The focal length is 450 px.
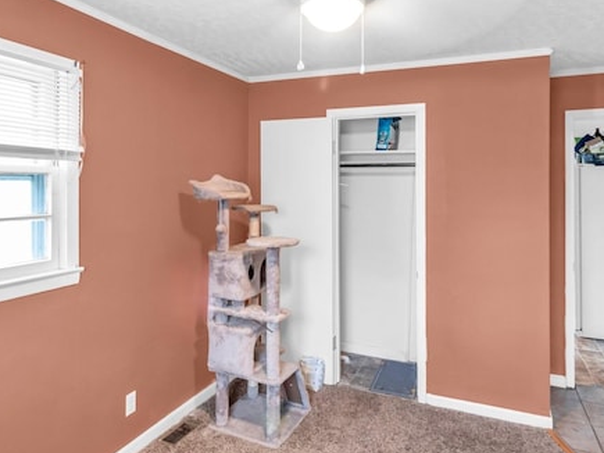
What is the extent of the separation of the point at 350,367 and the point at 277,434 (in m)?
1.25

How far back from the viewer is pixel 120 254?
2.35 m

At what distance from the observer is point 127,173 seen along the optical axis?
7.83 ft

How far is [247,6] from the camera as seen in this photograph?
2.17 m

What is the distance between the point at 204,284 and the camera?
3026 mm

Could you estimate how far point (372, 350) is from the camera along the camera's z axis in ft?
12.9

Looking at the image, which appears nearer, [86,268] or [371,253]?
[86,268]

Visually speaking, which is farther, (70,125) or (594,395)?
(594,395)

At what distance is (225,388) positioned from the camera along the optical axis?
2737 millimetres

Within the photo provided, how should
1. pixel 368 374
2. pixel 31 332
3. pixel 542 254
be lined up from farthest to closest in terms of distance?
pixel 368 374, pixel 542 254, pixel 31 332

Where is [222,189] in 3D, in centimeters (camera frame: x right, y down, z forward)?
(-45, -21, 258)

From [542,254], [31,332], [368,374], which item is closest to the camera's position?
[31,332]

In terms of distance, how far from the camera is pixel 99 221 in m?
2.23

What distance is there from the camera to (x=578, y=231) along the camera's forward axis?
444cm

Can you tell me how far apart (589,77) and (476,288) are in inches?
67.7

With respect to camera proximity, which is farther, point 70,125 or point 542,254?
point 542,254

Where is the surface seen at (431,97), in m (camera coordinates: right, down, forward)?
(0.86, -0.85, 3.01)

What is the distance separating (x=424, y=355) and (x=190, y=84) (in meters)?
2.37

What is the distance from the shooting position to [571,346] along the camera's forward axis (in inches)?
131

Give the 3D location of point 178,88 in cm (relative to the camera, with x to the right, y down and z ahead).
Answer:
(-75, -84, 276)

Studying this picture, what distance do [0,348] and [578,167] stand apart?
491 centimetres

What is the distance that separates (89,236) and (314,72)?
1.96m

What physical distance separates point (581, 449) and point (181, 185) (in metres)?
2.82
